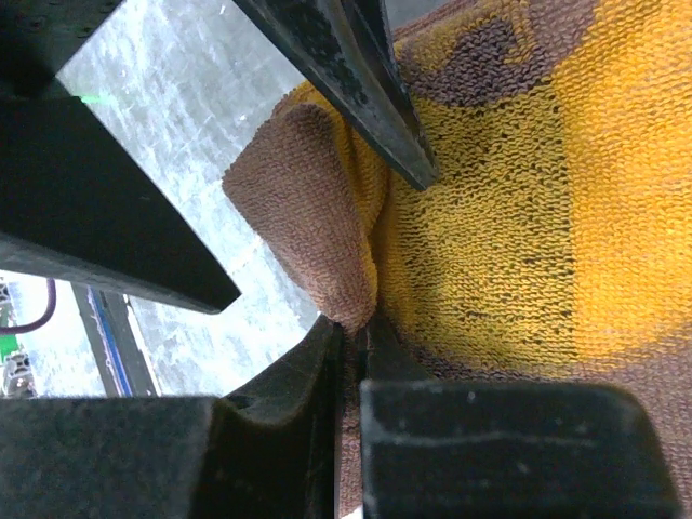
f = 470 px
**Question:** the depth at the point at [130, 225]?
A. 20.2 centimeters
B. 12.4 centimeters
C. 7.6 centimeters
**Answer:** B

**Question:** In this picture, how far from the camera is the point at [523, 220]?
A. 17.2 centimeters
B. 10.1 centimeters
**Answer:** B

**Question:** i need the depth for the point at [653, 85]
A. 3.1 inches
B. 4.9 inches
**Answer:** A

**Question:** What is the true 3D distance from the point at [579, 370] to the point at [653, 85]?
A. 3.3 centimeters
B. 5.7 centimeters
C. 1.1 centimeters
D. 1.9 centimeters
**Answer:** B

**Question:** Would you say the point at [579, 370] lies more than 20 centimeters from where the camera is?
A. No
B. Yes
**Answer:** A

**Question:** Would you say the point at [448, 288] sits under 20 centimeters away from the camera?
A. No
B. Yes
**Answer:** B

